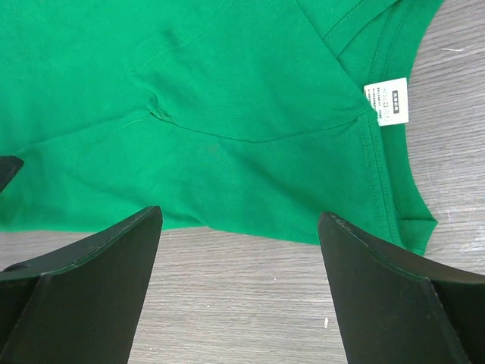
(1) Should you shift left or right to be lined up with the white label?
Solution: Right.
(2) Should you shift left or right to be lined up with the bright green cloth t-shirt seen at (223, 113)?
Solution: Left.
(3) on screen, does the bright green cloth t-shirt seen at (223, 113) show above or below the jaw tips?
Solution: Above.
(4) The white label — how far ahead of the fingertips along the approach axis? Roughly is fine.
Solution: Around 0.11 metres.
